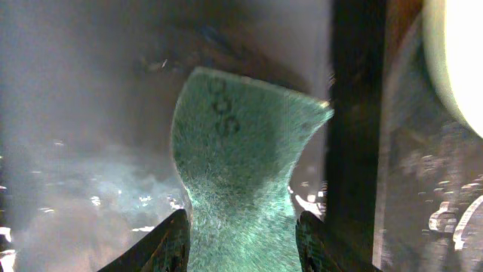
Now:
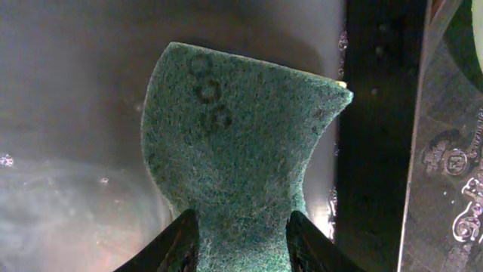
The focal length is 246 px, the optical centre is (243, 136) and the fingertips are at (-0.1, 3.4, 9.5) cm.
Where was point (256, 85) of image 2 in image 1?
[258, 102]
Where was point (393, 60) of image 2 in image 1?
[365, 85]
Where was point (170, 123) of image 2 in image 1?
[193, 129]
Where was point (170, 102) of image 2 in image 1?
[193, 113]
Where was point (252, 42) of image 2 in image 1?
[258, 70]
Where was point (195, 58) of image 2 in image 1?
[214, 81]
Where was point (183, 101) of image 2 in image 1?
[204, 112]
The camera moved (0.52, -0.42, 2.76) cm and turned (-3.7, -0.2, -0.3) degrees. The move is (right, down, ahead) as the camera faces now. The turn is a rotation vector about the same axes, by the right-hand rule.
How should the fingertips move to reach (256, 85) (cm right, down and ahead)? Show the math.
Match in image 1: (258, 102)
Lens distortion: small
Corrected for the turn = (258, 102) rotated by (3.7, 0.2, 0.3) degrees = (259, 86)
Shift in x = 259 - 256 = 3 px, too small to triangulate
Depth by eye ≈ 9.9 cm
Right of the camera = (x - centre x) × depth / focal length = (256 - 243) × 9.9 / 246 = 0.5 cm
Down from the camera = (y - centre y) × depth / focal length = (85 - 136) × 9.9 / 246 = -2.1 cm
From the fingertips = (right, down, depth) - fingertips = (0.5, -2.1, 9.9) - (-0.1, 3.4, 9.5) = (0.6, -5.5, 0.4) cm
Between the fingers? no
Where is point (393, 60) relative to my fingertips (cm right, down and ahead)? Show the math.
Match in image 1: (365, 85)
Lens distortion: small
Corrected for the turn = (365, 85) rotated by (3.7, 0.2, 0.3) degrees = (368, 69)
Shift in x = 368 - 393 = -25 px
Pixels from centre = 368 - 243 = 125 px
Depth = (focal length × move right - pixels from centre × move ahead) / shift = (246 × 0.52 - 125 × 2.76) / (-25) = (127.92 - 345) / (-25) = -217.08 / (-25) = 8.7 cm
Right of the camera = (x - centre x) × depth / focal length = (393 - 243) × 8.7 / 246 = 5.3 cm
Down from the camera = (y - centre y) × depth / focal length = (60 - 136) × 8.7 / 246 = -2.7 cm
From the fingertips = (right, down, depth) - fingertips = (5.3, -2.7, 8.7) - (-0.1, 3.4, 9.5) = (5.4, -6.1, -0.8) cm
Between the fingers? no
